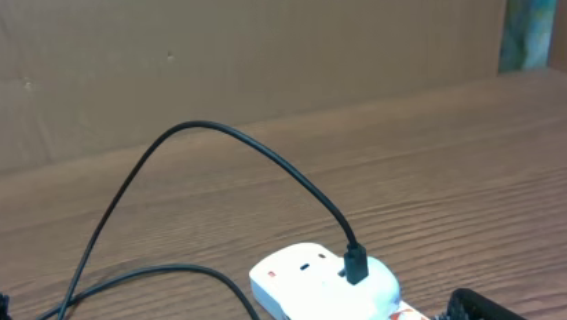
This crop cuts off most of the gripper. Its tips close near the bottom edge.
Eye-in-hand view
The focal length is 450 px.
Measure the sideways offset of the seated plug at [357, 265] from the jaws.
Right by 7.3 cm.

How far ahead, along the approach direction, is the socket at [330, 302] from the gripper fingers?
12.4 cm.

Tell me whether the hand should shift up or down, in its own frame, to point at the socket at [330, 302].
Down.

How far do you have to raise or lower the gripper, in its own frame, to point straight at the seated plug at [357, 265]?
Down by 9.9 cm.

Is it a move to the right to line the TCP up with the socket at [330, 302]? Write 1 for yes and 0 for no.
1

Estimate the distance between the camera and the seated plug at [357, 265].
25.9 cm.

